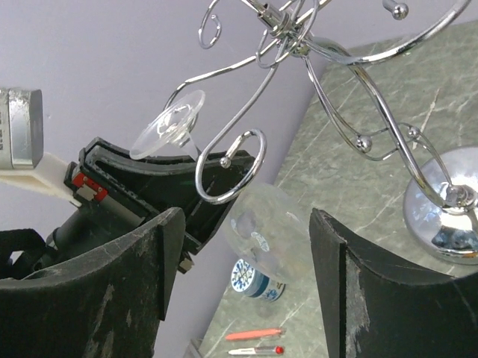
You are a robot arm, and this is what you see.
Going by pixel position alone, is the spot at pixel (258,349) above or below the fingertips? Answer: below
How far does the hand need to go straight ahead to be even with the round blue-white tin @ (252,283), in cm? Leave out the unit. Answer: 12.1
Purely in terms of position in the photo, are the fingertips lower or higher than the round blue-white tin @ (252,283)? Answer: higher
